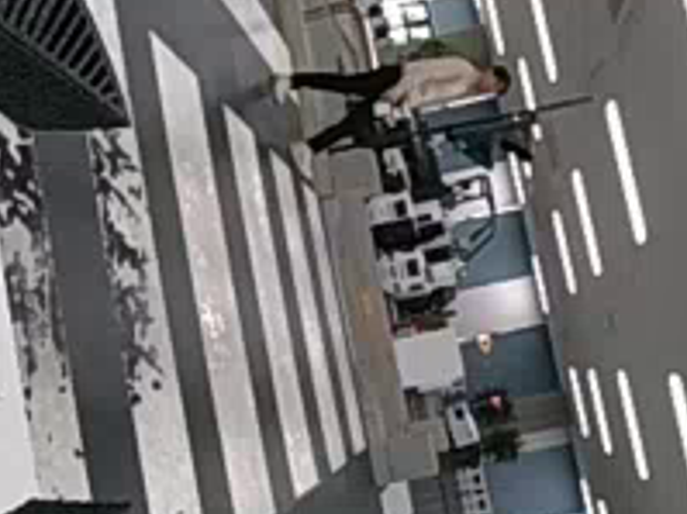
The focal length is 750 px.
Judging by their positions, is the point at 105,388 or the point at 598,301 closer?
the point at 105,388

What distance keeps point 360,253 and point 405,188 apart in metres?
2.01

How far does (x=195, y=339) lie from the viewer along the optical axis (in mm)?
3118

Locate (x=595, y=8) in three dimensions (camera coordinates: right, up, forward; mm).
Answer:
(2131, 2088, 6323)

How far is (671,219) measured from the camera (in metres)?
5.35

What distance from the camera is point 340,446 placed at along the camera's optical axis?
5320mm

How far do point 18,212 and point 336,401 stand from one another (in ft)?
12.41

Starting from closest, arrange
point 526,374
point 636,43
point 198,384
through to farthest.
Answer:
point 198,384, point 636,43, point 526,374

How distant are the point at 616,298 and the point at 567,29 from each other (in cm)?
282.6

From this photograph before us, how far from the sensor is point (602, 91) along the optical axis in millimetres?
6649

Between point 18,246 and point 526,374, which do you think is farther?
point 526,374

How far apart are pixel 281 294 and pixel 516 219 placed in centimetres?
1026.8

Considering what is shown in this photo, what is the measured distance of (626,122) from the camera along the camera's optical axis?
6.11 meters

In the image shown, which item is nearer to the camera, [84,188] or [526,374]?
[84,188]

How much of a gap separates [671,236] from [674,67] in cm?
132.3

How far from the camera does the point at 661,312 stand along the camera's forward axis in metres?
6.12

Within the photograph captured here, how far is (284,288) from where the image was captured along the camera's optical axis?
15.617 ft

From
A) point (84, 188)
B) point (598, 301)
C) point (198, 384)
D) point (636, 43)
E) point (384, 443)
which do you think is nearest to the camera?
point (84, 188)

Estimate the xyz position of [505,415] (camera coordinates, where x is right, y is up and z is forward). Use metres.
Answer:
(3.087, -3.017, 13.869)

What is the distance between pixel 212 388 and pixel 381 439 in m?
3.67

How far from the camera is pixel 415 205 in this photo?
10082 mm

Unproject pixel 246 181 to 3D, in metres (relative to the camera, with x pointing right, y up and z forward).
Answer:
(-0.551, 0.434, 4.461)

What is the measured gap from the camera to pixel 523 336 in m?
13.94
